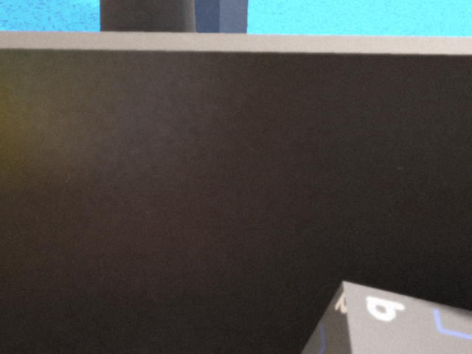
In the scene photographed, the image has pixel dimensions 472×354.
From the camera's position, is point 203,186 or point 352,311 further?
point 203,186

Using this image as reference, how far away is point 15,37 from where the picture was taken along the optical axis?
0.24 metres

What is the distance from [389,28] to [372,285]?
175.6cm

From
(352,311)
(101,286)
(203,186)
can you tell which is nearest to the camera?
(352,311)

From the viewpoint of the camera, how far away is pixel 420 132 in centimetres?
25.8

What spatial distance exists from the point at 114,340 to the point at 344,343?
99 mm

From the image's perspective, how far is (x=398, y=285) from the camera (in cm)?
29.4

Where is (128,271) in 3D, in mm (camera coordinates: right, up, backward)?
(-32, -28, -289)

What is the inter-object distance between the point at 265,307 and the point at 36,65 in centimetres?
10.6

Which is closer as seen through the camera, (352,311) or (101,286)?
(352,311)

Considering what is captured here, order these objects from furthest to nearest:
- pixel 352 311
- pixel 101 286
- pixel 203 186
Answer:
pixel 101 286 → pixel 203 186 → pixel 352 311

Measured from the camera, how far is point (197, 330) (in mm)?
305

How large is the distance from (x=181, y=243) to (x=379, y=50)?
0.271 ft

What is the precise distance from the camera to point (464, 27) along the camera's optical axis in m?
2.00

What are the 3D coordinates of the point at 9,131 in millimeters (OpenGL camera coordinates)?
(-60, 12, -257)

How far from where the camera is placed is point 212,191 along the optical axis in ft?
0.89

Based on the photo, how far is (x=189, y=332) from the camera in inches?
12.04

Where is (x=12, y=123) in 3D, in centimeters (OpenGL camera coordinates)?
(-5.9, 1.4, -25.5)

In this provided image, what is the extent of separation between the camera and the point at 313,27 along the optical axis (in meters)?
1.99

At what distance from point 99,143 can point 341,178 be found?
0.07 meters

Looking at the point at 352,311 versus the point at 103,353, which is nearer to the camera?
the point at 352,311

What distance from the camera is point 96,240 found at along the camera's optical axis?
28.1cm

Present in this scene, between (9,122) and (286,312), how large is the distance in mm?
105
